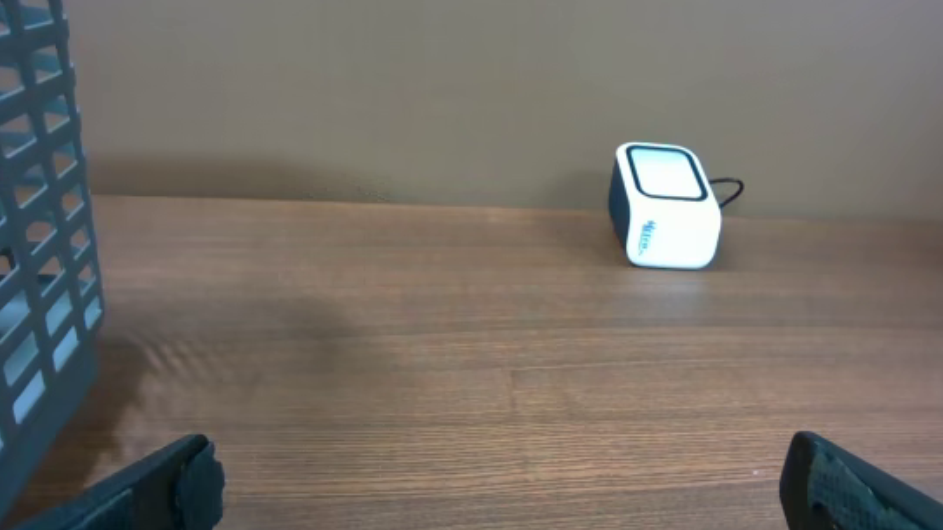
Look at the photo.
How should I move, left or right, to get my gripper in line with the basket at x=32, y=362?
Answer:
Left
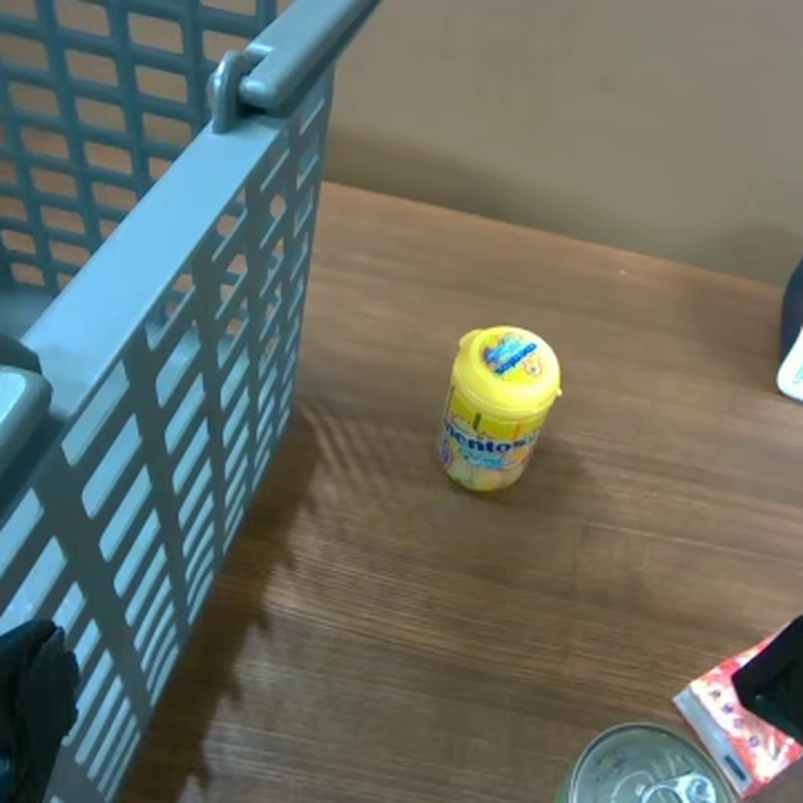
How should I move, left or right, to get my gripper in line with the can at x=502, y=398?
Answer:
Right
